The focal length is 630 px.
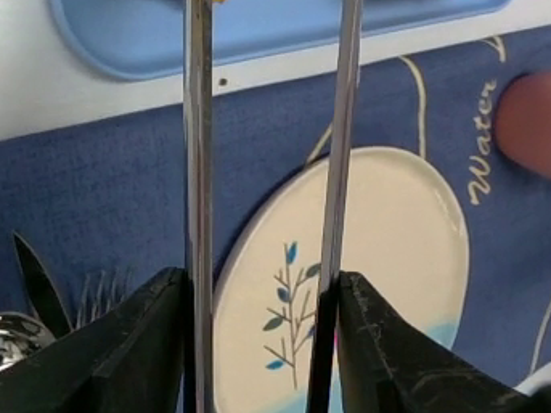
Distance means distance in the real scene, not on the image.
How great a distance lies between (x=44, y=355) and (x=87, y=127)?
0.185m

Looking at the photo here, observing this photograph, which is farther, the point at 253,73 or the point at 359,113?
the point at 359,113

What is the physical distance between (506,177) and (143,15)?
0.303m

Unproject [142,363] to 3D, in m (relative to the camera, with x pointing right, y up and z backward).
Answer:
(-0.023, -0.027, -0.109)

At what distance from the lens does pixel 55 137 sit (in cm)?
25.7

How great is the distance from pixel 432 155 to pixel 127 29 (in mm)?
218

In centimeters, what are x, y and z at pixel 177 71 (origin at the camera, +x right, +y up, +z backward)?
(-4.4, 6.1, -28.7)

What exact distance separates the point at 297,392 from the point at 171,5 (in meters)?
0.228

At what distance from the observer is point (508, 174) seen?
46.3 cm

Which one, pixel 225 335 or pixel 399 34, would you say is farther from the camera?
pixel 399 34

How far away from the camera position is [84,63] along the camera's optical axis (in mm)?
263

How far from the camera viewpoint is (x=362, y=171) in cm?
36.2

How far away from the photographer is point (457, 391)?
0.253 ft

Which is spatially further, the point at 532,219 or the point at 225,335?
the point at 532,219

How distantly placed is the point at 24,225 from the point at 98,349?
0.596 ft

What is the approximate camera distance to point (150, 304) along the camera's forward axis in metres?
0.121

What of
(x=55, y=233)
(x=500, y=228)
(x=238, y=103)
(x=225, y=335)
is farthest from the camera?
(x=500, y=228)

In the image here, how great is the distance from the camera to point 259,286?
337mm

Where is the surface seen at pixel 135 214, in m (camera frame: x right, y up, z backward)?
(-0.064, -0.004, -0.288)

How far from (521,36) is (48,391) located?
0.426m

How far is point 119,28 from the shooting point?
0.871ft

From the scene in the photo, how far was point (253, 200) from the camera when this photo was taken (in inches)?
12.85

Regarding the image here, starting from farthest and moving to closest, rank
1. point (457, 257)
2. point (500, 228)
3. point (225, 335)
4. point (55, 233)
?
1. point (500, 228)
2. point (457, 257)
3. point (225, 335)
4. point (55, 233)
